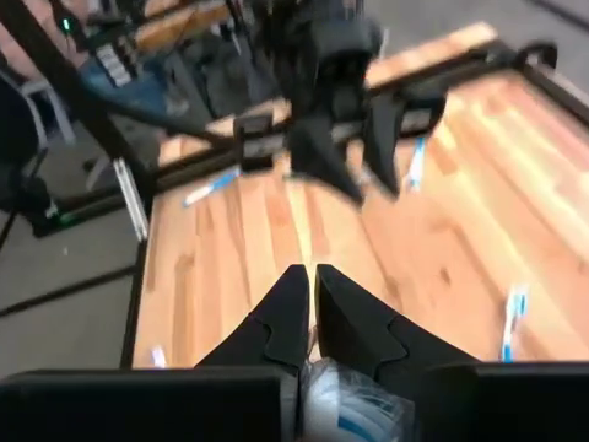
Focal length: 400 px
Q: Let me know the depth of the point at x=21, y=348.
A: 1805 mm
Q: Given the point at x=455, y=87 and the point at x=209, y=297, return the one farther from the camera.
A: The point at x=455, y=87
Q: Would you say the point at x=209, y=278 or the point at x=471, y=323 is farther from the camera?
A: The point at x=209, y=278
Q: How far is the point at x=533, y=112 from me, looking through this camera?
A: 643 mm
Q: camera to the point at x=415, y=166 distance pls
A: 635 mm
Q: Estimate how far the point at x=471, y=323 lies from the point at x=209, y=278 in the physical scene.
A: 374 mm
